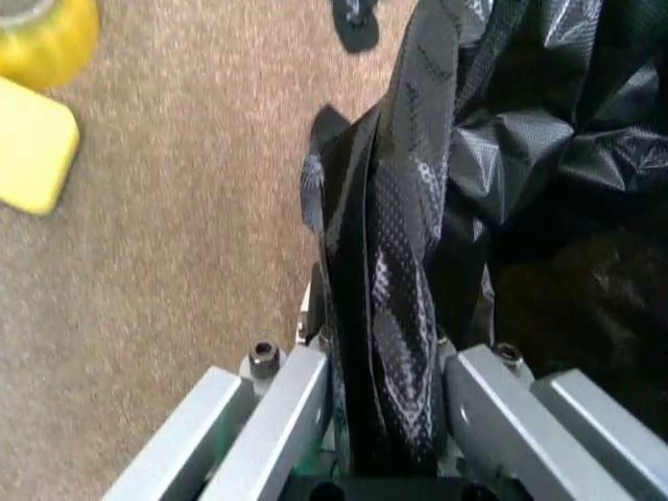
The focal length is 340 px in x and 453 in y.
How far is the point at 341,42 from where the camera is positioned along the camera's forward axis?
1.374 ft

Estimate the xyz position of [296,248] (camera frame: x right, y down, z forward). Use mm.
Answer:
(-36, -5, 363)

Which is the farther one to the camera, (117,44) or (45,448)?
(117,44)

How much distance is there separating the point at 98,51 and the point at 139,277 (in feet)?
0.55

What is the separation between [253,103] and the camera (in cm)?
36.8

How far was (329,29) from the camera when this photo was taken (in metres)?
0.41

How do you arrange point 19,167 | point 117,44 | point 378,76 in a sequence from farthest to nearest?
point 378,76 > point 117,44 > point 19,167

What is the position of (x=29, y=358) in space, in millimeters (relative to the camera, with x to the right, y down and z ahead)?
(-243, 62, 273)

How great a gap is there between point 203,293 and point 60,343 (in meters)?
0.12

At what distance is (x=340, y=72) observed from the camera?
16.29 inches

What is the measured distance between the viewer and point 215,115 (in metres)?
0.35

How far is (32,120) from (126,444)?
8.36 inches

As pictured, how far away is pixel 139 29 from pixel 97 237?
16.2 centimetres

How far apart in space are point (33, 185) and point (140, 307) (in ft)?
0.35

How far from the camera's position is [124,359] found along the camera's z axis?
0.29 meters

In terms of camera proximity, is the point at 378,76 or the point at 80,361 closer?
the point at 80,361

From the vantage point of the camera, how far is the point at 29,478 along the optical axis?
26.3 centimetres

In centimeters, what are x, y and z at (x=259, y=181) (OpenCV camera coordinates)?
(-7.5, -5.9, 36.0)

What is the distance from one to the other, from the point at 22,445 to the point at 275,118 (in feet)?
1.00

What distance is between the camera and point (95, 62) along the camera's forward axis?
31.9 centimetres

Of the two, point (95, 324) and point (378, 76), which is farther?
point (378, 76)

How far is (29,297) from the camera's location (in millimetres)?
279

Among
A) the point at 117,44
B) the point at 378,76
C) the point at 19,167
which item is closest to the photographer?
the point at 19,167
